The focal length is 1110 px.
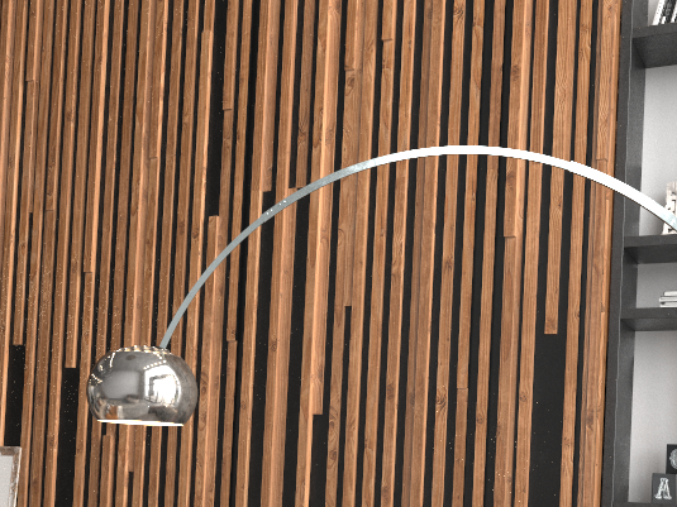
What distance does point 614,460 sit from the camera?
4.27m

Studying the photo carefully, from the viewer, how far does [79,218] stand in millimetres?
5355

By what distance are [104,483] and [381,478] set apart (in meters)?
1.37

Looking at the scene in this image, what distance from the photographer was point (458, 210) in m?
4.59

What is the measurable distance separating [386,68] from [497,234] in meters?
0.87

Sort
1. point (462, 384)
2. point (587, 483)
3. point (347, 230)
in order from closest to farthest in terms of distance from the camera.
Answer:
point (587, 483) → point (462, 384) → point (347, 230)

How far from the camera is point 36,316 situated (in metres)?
5.37

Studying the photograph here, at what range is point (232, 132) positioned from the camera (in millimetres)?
5114

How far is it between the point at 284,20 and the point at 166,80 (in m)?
0.63

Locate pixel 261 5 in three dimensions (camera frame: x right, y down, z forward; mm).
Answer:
(-349, -1073, 5148)

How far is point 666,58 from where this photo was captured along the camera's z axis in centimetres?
480

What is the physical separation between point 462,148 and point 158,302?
2.20 meters

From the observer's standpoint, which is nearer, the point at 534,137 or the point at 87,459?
the point at 534,137

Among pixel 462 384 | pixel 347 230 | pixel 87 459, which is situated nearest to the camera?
pixel 462 384

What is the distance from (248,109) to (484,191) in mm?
1177

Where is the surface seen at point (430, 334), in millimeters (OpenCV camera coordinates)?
(372, 329, 4528)

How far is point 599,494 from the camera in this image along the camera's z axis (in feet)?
13.9

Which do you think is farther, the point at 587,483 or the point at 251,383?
the point at 251,383

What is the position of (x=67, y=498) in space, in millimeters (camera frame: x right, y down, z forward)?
(-1287, 1153, 5098)

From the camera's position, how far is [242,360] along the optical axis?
4857 mm

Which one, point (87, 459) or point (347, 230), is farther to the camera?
point (87, 459)

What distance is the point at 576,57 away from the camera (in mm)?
4529

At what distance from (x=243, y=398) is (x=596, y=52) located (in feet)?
6.45
